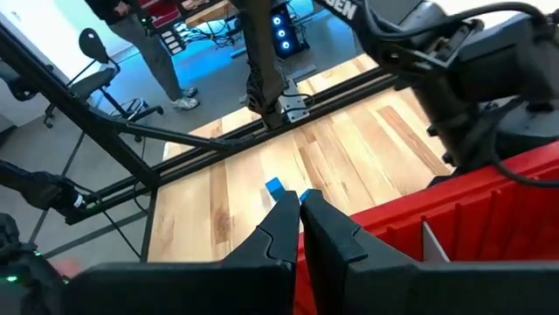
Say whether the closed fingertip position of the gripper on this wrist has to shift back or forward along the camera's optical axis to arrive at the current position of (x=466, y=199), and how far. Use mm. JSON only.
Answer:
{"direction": "forward", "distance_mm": 147}

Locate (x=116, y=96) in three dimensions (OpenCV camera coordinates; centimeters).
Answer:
(-199.3, -72.6, 349.4)

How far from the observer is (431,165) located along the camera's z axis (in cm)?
50.7

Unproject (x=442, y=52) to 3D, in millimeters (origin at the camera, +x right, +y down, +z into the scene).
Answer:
(161, -100, 274)

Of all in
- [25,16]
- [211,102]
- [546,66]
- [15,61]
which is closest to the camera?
[546,66]

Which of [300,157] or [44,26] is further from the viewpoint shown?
[44,26]

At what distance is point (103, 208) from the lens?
78.5 centimetres

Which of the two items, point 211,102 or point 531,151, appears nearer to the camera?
point 531,151

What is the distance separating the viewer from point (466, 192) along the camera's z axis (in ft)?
0.84

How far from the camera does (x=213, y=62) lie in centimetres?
325.2

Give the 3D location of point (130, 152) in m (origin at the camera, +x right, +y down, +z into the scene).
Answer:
(-0.353, -0.006, 0.680)

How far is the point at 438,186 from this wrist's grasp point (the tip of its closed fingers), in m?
0.21

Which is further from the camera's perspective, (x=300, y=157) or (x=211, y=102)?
(x=211, y=102)

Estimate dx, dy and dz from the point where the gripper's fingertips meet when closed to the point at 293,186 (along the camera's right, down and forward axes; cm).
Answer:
(2.4, 4.7, 48.1)

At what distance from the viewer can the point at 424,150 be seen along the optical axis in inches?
20.99

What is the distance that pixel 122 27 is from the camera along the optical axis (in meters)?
2.10

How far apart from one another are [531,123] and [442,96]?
0.08 meters

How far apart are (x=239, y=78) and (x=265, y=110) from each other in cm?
231.8

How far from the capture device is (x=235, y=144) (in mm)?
718

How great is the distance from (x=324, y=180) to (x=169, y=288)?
0.55 meters

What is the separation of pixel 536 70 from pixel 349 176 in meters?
0.36

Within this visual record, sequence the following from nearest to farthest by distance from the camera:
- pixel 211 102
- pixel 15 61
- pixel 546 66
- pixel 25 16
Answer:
pixel 546 66, pixel 15 61, pixel 211 102, pixel 25 16

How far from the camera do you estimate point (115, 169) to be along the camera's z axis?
2.56m

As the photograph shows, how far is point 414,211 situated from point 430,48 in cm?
16.6

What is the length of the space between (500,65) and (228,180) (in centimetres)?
54.9

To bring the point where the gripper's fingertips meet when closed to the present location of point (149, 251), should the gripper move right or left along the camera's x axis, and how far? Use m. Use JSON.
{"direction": "left", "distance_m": 0.288}

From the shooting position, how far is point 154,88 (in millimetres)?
3295
